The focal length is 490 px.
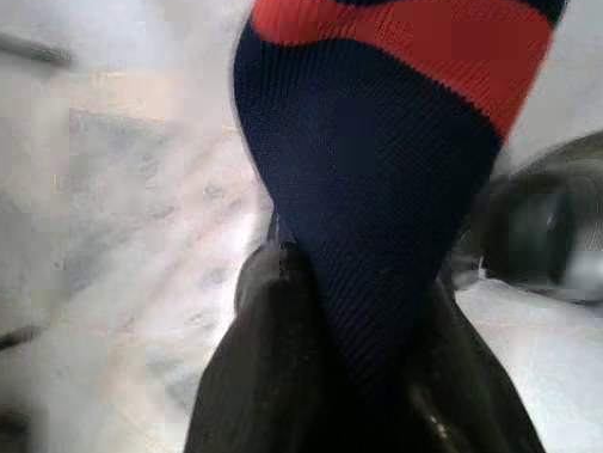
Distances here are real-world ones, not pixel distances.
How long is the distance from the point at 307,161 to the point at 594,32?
2.035ft

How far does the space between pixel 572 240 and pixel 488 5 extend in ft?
0.74

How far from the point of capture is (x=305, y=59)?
0.07m

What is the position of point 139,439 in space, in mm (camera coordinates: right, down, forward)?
(-271, 355, 798)

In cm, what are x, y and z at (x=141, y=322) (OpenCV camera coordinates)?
(-24.8, 14.9, 74.6)

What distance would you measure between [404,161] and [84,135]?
739 millimetres

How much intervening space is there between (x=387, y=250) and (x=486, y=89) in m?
0.03

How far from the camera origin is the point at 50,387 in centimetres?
81.5

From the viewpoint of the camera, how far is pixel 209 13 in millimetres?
632

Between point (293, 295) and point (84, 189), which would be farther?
point (84, 189)

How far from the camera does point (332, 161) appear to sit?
70 millimetres

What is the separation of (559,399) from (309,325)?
673mm

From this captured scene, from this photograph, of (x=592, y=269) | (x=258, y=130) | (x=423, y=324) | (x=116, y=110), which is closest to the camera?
(x=423, y=324)

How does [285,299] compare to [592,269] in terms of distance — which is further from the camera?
[592,269]

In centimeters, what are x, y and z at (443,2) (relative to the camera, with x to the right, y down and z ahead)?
(1.9, -3.1, 6.6)

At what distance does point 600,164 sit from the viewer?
0.26 m

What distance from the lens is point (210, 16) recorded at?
0.63m

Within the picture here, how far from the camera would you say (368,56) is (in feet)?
0.23

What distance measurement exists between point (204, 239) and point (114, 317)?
0.21 m

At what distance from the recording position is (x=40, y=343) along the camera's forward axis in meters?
0.80

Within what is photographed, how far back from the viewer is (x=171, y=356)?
74.8 centimetres

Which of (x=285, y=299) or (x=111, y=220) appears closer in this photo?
(x=285, y=299)

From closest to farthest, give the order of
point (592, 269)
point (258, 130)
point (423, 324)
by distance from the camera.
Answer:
point (423, 324) < point (258, 130) < point (592, 269)
